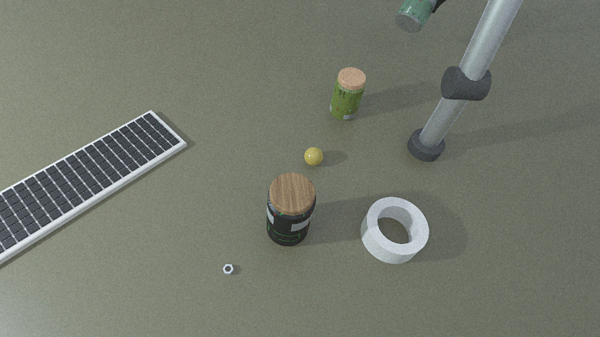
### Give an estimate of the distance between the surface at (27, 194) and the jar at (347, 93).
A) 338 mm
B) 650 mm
B

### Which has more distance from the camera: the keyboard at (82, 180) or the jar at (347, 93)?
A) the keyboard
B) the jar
B

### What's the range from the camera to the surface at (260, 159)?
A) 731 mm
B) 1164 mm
A

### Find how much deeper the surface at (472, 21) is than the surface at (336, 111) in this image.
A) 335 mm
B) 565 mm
A

